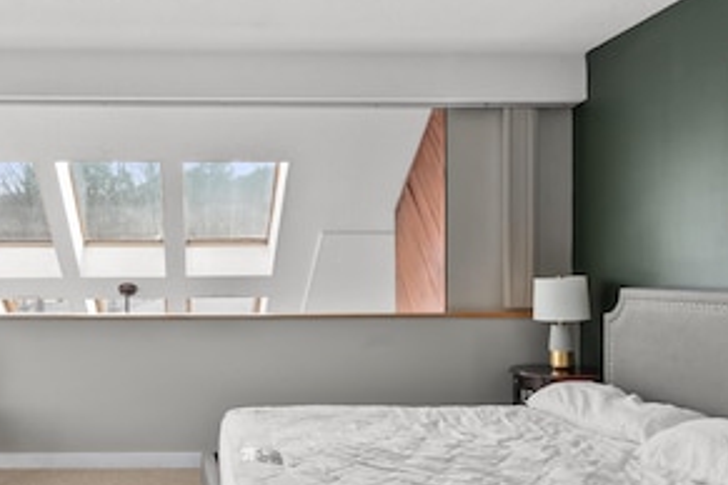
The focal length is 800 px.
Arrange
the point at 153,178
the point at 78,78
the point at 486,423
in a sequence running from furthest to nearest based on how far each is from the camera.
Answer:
the point at 153,178
the point at 78,78
the point at 486,423

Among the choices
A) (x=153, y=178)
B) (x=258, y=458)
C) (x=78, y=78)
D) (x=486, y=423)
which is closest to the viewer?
(x=258, y=458)

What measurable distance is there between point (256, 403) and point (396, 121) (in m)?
2.17

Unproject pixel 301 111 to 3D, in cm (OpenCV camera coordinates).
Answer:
(-43, -86, 528)

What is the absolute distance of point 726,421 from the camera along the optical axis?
9.98 feet

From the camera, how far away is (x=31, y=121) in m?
4.89

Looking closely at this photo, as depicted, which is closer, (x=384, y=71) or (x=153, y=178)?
(x=384, y=71)

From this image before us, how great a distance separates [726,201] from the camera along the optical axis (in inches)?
146

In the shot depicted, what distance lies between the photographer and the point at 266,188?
5.89 meters

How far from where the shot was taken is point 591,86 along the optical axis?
4.97 metres

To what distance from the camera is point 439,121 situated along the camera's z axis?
17.9 feet

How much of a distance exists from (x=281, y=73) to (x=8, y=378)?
2346 mm

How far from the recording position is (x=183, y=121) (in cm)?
506

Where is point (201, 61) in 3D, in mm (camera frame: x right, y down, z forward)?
(-928, -1022, 4449)

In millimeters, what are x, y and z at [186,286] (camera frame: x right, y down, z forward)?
(-1393, 341, 6069)

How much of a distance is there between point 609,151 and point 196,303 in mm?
3291

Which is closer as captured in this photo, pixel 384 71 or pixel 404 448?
pixel 404 448

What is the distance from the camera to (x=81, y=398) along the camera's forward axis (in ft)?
14.2

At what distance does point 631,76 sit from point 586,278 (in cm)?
110

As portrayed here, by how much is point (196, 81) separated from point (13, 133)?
1444 mm

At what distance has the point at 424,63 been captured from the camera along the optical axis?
4774mm

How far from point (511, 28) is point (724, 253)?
151 cm

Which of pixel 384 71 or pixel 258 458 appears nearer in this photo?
pixel 258 458
